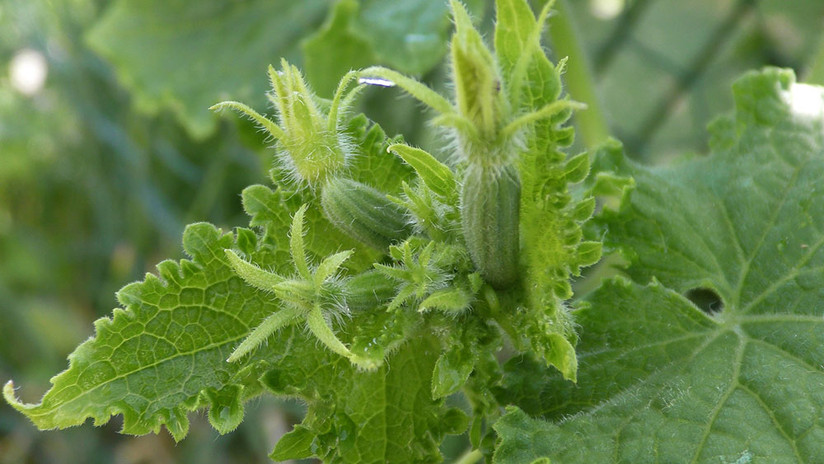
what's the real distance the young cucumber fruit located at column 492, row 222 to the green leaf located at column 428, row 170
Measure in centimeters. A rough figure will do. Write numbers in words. one centimetre
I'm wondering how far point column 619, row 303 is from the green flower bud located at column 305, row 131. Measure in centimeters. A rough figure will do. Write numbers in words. five centimetres
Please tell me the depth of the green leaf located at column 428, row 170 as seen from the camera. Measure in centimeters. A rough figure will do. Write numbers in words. fourteen centimetres
